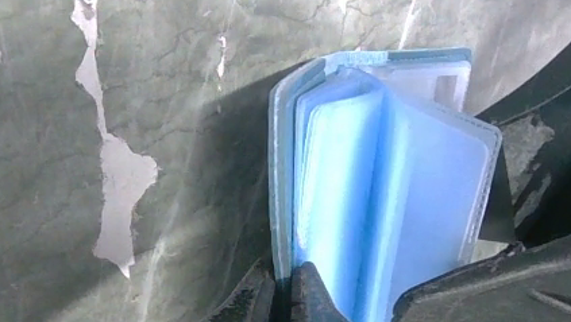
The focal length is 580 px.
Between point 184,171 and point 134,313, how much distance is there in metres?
0.042

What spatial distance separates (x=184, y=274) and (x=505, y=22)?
0.185 metres

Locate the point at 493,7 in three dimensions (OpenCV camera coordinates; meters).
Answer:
(0.090, -0.066, 0.251)

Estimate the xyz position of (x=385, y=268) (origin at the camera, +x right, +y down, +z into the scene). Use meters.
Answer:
(0.029, 0.031, 0.163)

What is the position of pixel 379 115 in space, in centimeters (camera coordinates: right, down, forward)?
(2.5, -1.2, 15.7)

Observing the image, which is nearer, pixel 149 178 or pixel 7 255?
pixel 7 255

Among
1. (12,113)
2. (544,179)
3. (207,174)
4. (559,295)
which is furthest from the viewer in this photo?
(544,179)

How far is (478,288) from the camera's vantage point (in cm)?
14.1

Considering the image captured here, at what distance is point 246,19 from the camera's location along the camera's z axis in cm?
15.9

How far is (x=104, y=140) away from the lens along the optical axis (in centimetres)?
14.0

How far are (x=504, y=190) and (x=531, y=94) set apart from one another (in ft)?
0.108

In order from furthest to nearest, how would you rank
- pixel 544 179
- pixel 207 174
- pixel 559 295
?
1. pixel 544 179
2. pixel 207 174
3. pixel 559 295

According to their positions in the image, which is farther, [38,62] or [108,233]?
[108,233]

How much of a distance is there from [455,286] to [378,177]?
37 mm

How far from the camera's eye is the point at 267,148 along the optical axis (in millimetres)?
179

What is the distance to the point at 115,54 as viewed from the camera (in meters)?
0.135

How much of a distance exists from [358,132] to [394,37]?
7.0 centimetres

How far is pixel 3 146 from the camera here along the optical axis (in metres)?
0.124

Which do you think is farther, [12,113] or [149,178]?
[149,178]

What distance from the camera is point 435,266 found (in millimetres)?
157

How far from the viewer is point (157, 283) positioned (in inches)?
6.45

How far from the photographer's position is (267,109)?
0.174m

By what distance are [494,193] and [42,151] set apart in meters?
0.141
